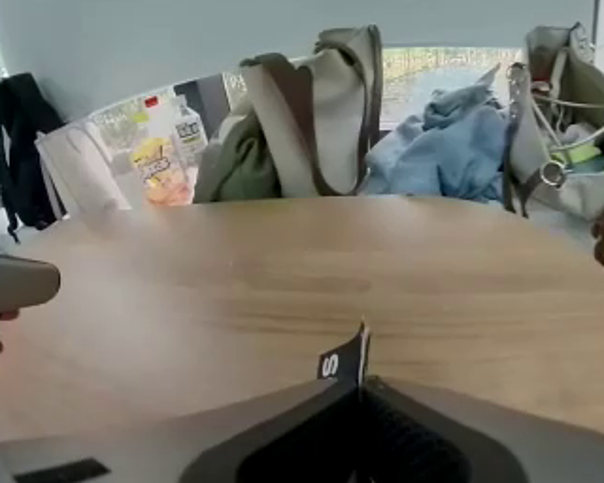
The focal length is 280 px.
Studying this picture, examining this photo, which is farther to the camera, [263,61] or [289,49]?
[289,49]

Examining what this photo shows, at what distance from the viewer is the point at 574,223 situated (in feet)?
1.007

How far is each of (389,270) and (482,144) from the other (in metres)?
0.274

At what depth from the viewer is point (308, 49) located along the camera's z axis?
1.620 feet

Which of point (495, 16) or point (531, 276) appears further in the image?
point (495, 16)

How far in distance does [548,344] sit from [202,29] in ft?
2.447

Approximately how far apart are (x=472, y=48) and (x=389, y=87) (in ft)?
0.574

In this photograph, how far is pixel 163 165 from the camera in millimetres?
565

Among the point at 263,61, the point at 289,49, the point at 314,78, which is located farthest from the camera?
the point at 289,49

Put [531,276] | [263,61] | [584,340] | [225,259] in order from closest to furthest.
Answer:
[584,340], [531,276], [225,259], [263,61]

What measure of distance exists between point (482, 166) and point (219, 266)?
1.195ft

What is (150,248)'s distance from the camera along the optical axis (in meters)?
0.355

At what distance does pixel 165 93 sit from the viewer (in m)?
0.643

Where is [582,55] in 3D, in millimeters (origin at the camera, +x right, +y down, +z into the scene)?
(390, -281, 244)

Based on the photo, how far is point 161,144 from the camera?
1.807 ft

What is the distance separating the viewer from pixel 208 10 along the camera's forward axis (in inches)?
19.54

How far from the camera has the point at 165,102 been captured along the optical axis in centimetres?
61.8

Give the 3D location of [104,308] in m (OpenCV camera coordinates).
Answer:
(-0.209, 0.068, 0.277)

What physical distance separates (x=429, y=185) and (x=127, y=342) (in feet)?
1.182

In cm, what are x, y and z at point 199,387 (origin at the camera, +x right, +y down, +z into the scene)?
(-7.3, 9.8, 18.2)

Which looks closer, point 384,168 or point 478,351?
point 478,351

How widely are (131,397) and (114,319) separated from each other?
100 millimetres

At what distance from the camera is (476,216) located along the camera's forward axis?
26.1cm
